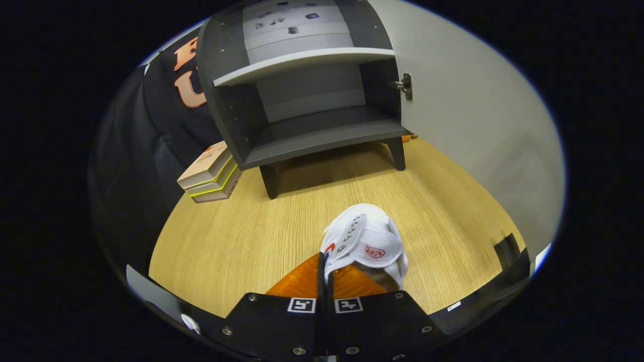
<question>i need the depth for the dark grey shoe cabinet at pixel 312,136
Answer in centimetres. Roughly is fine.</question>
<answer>The dark grey shoe cabinet at pixel 312,136 sits about 32 centimetres away.</answer>
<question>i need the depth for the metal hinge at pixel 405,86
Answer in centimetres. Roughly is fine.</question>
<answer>The metal hinge at pixel 405,86 sits about 21 centimetres away.</answer>
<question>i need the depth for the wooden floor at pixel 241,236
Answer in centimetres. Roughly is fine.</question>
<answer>The wooden floor at pixel 241,236 sits about 30 centimetres away.</answer>
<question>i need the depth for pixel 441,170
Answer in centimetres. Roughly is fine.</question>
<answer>Pixel 441,170 sits about 34 centimetres away.</answer>
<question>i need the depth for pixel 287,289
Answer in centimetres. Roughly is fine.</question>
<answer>Pixel 287,289 sits about 8 centimetres away.</answer>
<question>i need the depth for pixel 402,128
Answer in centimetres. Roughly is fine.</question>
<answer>Pixel 402,128 sits about 29 centimetres away.</answer>
